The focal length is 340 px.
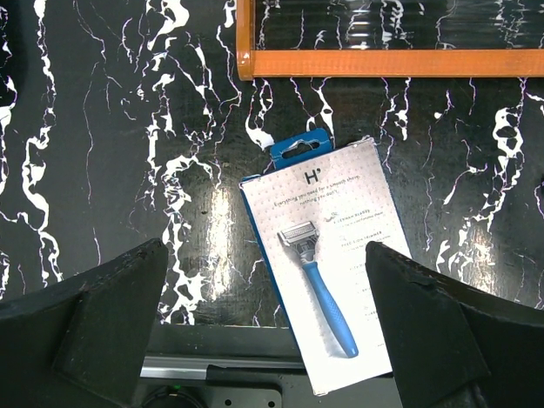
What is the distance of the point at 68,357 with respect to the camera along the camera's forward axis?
0.244ft

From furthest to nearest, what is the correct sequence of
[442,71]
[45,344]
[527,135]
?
[527,135] > [442,71] > [45,344]

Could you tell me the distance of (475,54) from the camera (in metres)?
0.270

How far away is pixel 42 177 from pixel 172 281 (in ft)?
0.521

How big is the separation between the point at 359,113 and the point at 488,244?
165 mm

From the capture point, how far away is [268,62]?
0.280 metres

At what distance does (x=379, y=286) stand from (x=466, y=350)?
58 millimetres

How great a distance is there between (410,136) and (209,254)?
211mm

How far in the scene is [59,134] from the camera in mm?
317

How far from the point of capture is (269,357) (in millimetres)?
324

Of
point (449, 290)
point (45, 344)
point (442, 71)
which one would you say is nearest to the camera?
point (45, 344)

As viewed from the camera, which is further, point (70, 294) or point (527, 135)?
point (527, 135)

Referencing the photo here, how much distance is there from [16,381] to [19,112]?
1.122 ft

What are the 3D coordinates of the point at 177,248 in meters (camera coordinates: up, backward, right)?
(-0.041, -0.316, -0.088)

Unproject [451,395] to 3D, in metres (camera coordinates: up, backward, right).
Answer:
(-0.047, -0.083, 0.044)

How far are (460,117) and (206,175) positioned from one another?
0.762 feet

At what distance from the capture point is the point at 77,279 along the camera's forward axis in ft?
0.311

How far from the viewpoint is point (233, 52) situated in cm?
30.5

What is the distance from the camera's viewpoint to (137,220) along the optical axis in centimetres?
31.7

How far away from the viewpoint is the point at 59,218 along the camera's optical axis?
321mm

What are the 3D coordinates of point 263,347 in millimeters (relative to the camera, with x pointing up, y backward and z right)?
(-136, -319, -8)

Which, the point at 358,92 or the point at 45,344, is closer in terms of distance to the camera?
the point at 45,344
